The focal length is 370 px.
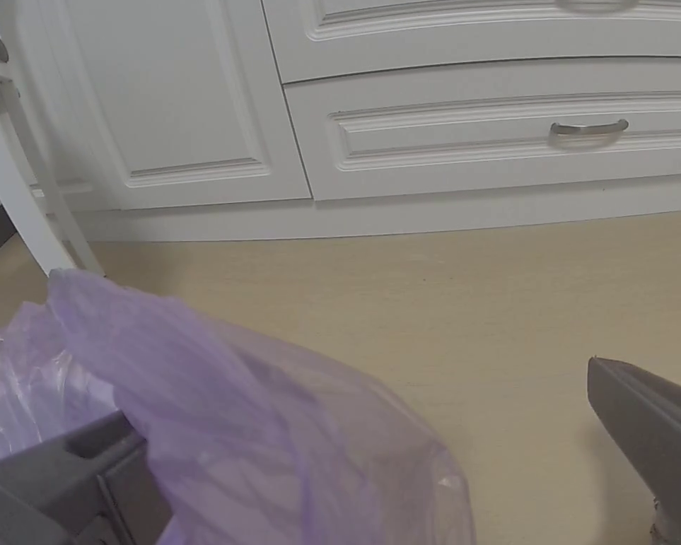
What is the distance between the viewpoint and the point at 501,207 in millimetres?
501

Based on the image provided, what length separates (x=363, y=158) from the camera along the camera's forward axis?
488mm

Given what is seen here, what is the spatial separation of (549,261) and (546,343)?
5.39 inches

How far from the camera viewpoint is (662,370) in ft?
0.99

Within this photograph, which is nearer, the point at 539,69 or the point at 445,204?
the point at 539,69

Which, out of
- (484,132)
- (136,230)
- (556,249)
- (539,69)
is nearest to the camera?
(539,69)

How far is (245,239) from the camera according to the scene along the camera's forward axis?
0.66 m

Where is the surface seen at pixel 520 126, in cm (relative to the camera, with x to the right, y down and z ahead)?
(22.7, -17.9, 40.0)

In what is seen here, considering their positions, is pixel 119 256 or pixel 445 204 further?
pixel 119 256

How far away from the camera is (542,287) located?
432 millimetres

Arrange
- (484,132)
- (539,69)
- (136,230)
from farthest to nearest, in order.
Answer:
(136,230) > (484,132) > (539,69)

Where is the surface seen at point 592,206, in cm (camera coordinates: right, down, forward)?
(37.8, -8.6, 46.4)

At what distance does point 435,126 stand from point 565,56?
0.18 m

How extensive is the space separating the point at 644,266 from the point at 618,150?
0.546 ft

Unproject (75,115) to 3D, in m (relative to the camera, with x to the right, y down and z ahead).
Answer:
(-0.474, -0.239, 0.538)

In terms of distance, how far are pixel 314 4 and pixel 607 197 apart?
492 millimetres

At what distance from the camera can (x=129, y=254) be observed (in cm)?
71.3

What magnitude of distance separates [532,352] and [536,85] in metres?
0.32

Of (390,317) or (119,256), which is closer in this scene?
(390,317)

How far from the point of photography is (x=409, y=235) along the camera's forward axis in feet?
1.88

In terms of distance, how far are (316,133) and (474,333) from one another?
32.7 cm

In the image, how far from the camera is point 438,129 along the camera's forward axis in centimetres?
43.0

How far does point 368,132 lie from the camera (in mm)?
453
